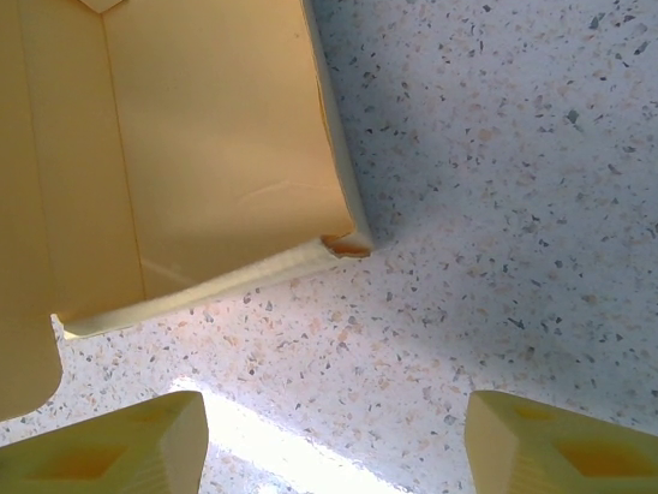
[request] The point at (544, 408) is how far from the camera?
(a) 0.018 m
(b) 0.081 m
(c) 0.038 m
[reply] b
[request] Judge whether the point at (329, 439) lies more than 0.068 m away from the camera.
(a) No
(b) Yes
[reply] b
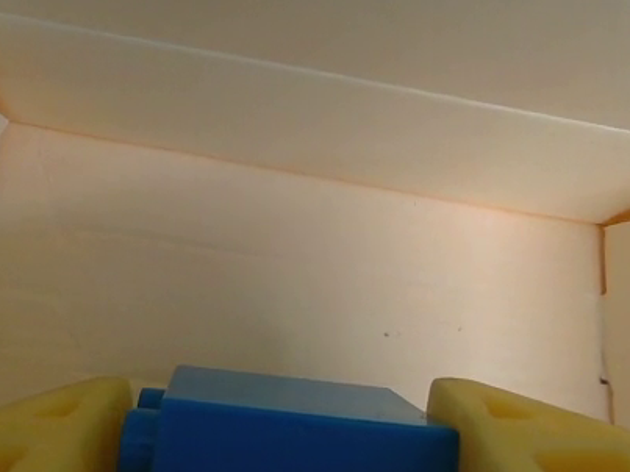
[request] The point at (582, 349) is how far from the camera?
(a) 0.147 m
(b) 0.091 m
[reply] a
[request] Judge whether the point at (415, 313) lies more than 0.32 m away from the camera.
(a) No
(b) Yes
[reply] a
